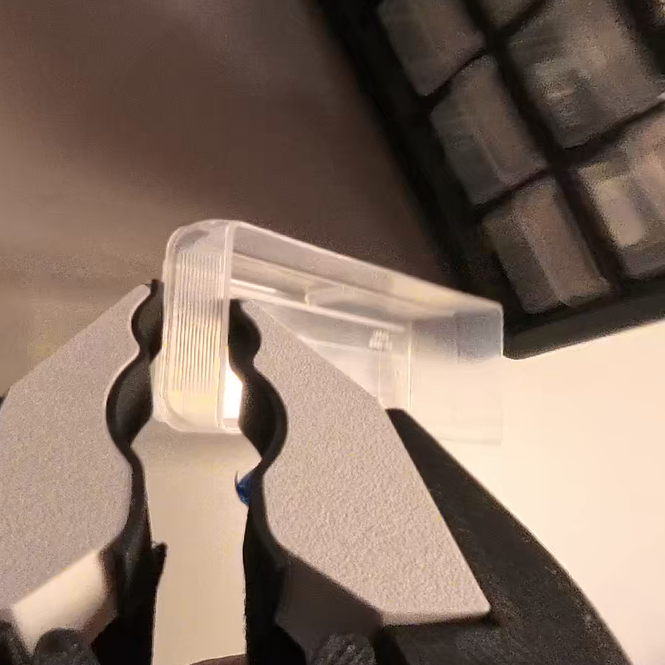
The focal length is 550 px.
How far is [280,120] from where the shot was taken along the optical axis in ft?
0.890

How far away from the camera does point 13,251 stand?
0.182 m

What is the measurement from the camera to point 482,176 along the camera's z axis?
28.3cm

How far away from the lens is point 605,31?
23.2cm

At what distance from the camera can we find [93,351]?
100mm

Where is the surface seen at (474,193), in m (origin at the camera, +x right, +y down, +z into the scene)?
(0.061, -0.065, 0.289)

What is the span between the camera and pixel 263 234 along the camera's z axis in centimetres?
15.7

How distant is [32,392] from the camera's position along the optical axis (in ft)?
0.283

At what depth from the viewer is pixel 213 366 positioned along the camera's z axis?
12.9 centimetres

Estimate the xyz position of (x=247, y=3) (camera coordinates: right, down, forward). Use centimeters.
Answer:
(-4.7, -16.6, 28.0)

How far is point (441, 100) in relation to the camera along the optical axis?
0.931 feet
